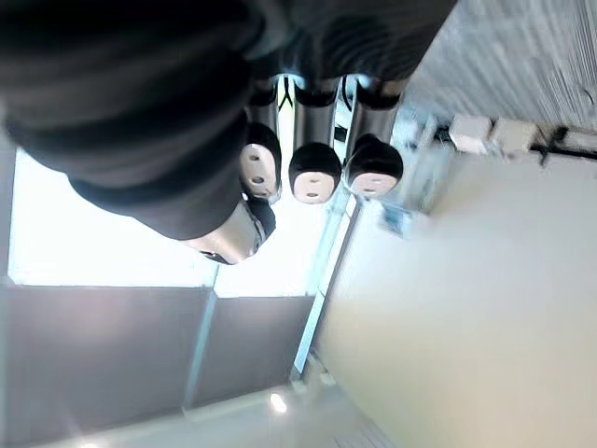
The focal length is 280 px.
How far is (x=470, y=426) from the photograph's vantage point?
1.721 m

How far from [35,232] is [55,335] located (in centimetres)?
70.9

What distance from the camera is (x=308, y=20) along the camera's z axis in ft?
0.215

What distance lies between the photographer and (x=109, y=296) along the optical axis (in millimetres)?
1939

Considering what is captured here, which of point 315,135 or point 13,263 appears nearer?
point 315,135

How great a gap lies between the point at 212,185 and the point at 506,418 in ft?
7.227

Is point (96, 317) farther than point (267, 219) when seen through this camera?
Yes

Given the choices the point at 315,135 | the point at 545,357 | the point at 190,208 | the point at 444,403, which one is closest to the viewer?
the point at 190,208

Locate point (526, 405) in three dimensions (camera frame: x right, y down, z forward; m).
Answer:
(1.272, 0.921, 1.497)

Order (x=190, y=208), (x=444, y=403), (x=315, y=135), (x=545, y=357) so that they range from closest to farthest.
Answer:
(x=190, y=208), (x=315, y=135), (x=545, y=357), (x=444, y=403)

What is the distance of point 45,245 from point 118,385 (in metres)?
1.177

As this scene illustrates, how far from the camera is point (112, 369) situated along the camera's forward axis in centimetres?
206.9

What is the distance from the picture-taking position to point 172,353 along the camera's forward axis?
2.265m

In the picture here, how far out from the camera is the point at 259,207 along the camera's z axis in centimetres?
13.7

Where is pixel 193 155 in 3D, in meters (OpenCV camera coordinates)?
(-0.023, -0.018, 0.065)

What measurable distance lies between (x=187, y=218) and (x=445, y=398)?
2333 millimetres

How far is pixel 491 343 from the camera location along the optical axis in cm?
166.0

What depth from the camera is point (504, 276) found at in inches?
63.70

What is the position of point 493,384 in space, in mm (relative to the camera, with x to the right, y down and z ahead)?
(1183, 869, 1632)

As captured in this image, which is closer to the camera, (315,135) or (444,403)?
(315,135)

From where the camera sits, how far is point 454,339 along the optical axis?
183.1 cm

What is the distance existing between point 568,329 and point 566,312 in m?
0.082

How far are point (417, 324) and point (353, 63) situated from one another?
7.427 ft
